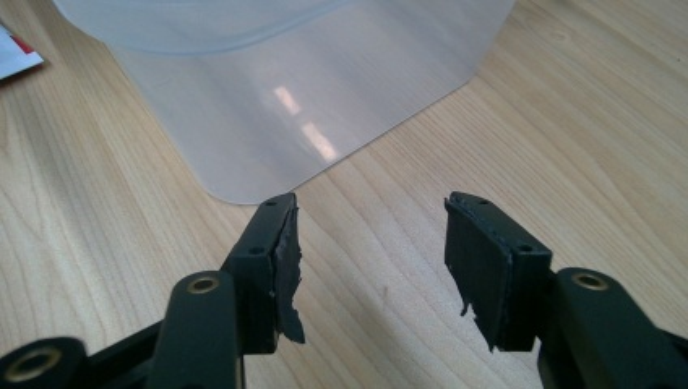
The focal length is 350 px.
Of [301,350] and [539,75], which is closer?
[301,350]

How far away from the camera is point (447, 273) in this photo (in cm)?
15.1

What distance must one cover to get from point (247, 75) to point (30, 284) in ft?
0.44

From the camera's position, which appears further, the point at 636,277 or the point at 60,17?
the point at 60,17

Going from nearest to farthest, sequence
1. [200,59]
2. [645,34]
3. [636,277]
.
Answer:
1. [636,277]
2. [200,59]
3. [645,34]

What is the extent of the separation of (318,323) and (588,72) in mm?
214

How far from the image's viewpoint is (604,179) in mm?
178

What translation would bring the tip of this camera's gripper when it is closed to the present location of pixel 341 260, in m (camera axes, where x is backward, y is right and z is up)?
(-0.038, -0.010, -0.021)

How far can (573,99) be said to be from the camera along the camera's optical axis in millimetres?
201

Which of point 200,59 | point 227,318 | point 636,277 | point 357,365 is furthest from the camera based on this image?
point 200,59

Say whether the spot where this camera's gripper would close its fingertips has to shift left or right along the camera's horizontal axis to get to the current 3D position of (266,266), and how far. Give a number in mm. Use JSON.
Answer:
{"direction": "left", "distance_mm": 24}

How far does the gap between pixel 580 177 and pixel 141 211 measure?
210 millimetres

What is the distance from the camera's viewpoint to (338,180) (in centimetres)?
16.7

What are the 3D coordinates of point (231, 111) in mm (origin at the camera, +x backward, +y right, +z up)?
(-180, -57, 43)

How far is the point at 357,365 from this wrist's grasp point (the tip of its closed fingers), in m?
0.06

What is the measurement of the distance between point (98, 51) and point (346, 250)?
0.576 feet

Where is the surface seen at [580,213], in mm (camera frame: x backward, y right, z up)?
(-168, 114, -9)

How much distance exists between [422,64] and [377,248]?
4.53 inches

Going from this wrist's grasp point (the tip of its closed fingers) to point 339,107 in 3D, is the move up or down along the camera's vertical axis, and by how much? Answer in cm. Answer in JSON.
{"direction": "up", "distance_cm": 5.2}

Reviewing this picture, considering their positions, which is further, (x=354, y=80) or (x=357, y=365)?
(x=354, y=80)

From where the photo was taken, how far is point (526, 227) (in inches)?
6.41

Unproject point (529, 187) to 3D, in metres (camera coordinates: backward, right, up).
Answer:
(-0.173, 0.092, 0.004)

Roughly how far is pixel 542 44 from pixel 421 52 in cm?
8.1

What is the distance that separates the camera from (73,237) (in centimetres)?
14.7

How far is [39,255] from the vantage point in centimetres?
14.3

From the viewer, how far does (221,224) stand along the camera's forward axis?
15.4cm

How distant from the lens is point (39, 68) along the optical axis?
0.605ft
